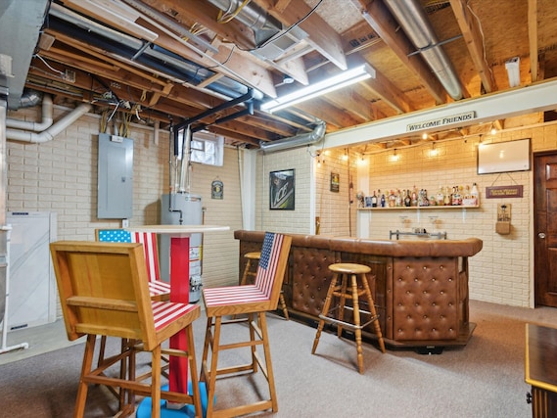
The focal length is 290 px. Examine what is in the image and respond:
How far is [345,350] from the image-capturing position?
2.76 metres

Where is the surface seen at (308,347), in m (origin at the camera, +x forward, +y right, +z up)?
(2.83, 0.30, -1.35)

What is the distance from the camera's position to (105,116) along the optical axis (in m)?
3.88

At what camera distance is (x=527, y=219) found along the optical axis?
13.8 feet

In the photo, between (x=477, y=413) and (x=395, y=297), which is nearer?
(x=477, y=413)

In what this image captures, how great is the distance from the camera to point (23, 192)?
3351mm

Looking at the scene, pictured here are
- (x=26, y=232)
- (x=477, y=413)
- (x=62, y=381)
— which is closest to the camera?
(x=477, y=413)

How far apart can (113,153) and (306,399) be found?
3.68 m

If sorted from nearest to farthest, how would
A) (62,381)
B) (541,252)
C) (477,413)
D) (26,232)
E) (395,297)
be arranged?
(477,413) < (62,381) < (395,297) < (26,232) < (541,252)

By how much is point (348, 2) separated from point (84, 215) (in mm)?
3842

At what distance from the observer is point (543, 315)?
3.78 meters

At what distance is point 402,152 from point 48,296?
5917mm

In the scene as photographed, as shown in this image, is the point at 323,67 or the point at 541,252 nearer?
the point at 323,67

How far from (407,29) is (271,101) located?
63.6 inches

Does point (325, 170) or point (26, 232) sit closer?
point (26, 232)

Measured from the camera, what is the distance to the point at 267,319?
3.57m

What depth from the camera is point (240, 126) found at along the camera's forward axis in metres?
4.74

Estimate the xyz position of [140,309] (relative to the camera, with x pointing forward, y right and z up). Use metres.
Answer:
(1.26, -0.60, -0.44)

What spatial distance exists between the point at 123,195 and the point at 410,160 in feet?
15.9

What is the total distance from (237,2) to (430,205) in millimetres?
4479

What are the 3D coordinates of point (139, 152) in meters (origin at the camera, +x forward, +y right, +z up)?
(4.32, -2.08, 0.85)

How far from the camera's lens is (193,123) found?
4.31 m

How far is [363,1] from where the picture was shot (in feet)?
6.32
